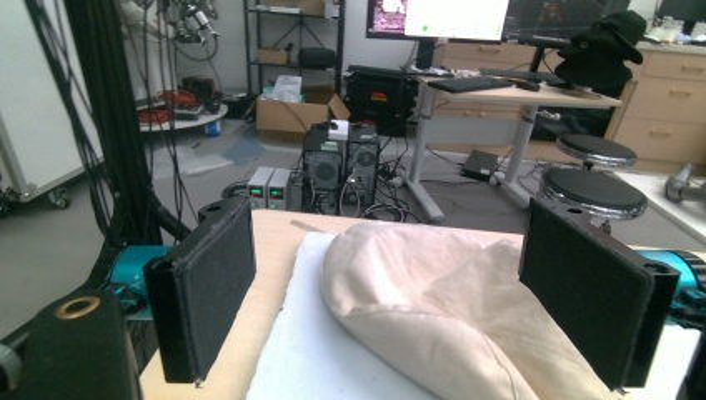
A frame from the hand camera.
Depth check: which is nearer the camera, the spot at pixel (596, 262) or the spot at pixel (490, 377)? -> spot at pixel (596, 262)
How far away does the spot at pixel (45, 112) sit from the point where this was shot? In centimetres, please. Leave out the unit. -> 150
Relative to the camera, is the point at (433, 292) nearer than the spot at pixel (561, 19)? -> Yes.
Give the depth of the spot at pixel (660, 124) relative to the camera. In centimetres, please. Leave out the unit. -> 242
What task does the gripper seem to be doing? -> Handling or picking up fabric
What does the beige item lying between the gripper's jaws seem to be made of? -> Fabric
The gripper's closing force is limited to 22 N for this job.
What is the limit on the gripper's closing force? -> 22 N
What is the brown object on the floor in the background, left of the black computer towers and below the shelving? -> It is an open cardboard box.
